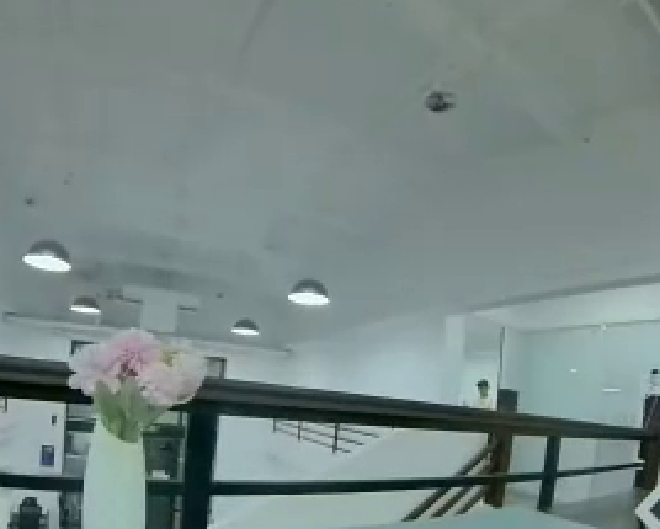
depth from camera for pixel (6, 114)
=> Estimated at 2927 millimeters.
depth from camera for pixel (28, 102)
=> Estimated at 2908 millimeters.
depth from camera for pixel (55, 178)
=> Estimated at 3872 millimeters.
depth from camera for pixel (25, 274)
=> Estimated at 5083 millimeters.
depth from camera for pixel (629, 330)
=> Estimated at 4124 millimeters.
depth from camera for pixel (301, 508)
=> Estimated at 1911 millimeters.
